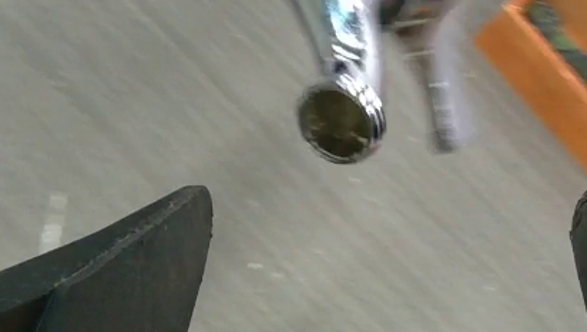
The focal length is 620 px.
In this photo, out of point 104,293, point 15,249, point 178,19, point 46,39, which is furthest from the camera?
point 178,19

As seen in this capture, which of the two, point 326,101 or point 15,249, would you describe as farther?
point 15,249

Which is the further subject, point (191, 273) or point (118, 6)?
point (118, 6)

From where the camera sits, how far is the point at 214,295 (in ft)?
1.076

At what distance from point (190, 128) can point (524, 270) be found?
0.730ft

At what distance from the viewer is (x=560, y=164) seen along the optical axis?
0.419 metres

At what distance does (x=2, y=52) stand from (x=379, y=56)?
0.265 m

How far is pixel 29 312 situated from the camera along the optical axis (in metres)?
0.087

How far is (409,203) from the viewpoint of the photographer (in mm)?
376

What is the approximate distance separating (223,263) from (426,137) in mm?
152

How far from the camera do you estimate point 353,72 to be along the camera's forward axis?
131mm

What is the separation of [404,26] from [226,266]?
20.8 centimetres

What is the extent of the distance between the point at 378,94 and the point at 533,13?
14.53 inches

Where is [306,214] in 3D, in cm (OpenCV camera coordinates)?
(0.9, 2.7, 35.5)

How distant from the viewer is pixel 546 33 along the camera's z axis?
0.438 m

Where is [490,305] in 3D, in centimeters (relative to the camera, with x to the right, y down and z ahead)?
(12.0, 8.5, 36.8)

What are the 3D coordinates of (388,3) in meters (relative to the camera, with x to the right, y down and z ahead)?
(0.023, -0.039, 0.144)

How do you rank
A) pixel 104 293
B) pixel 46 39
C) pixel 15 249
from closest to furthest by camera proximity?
pixel 104 293 < pixel 15 249 < pixel 46 39

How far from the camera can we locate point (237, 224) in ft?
1.124

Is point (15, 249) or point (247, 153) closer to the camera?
point (15, 249)

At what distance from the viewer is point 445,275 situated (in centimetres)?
36.7

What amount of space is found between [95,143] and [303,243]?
12.0 cm

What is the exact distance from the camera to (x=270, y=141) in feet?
1.193
